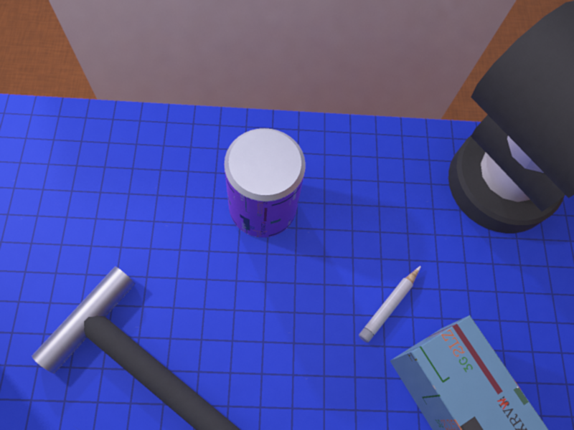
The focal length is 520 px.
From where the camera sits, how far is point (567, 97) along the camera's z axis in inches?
13.12

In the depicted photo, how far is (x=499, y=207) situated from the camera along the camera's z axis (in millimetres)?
556

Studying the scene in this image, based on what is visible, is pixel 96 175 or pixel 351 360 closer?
pixel 351 360

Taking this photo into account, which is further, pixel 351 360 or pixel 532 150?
pixel 351 360

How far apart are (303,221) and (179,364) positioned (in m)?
0.196

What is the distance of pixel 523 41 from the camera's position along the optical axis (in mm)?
342

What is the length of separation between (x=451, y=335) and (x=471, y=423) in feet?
0.238

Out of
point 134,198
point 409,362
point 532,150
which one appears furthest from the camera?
point 134,198

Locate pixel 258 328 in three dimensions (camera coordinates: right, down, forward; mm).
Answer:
(-29, 115, 529)

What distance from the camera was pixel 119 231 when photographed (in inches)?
21.90

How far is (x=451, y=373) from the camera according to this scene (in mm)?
449

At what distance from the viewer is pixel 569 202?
0.602 metres

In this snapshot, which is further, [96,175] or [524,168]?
[96,175]

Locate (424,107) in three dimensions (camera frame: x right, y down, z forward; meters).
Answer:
(0.316, -0.248, 1.202)

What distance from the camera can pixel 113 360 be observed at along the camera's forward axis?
49.6 centimetres

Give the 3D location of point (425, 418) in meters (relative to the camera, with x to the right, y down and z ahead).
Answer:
(0.134, 0.198, 0.506)

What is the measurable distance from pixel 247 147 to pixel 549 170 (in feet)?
0.817

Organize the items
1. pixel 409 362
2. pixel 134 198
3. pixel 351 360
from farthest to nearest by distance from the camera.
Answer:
pixel 134 198, pixel 351 360, pixel 409 362

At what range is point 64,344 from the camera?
0.487 metres

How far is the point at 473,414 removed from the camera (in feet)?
1.435

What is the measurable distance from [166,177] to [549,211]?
41.7cm

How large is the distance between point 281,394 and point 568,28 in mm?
388

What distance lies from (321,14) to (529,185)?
57.9 centimetres
